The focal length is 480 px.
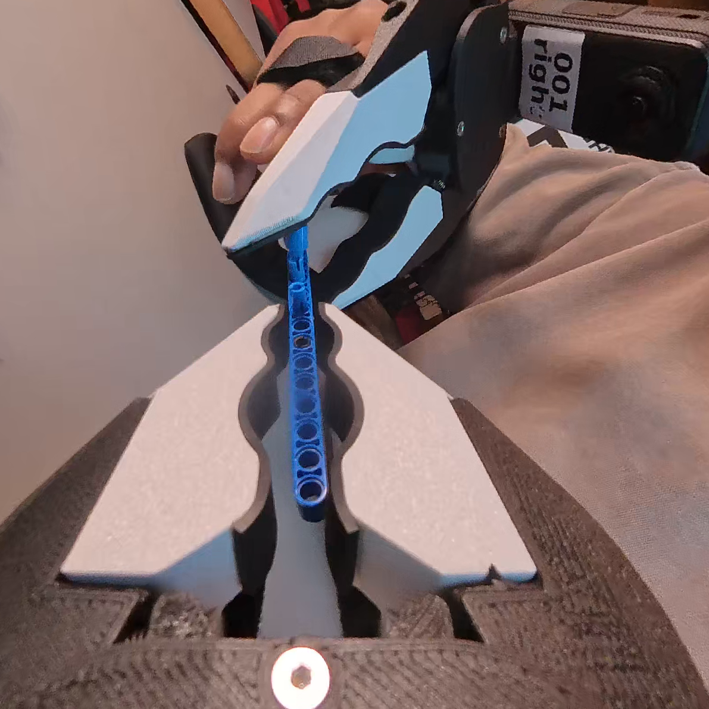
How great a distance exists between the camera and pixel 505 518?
7.5cm

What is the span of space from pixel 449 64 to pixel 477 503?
0.172m

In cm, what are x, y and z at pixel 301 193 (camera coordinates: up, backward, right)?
(5.1, -15.1, -1.8)

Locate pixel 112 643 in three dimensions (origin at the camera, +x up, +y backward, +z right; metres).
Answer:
(-0.034, -0.054, -0.029)

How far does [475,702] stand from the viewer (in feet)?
0.165

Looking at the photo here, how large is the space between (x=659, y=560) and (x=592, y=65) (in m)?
0.207

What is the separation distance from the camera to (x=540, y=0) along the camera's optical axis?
219mm

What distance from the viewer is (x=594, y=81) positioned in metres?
0.196

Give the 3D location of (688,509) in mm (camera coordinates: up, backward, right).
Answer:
(-70, -232, 147)

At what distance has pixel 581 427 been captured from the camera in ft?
0.873

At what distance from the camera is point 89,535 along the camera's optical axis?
6.5 centimetres

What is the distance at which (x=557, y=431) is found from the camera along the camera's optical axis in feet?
0.882

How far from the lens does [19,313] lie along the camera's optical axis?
0.453 ft

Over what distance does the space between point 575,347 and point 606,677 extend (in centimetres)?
26.1

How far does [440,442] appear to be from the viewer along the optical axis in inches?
3.44
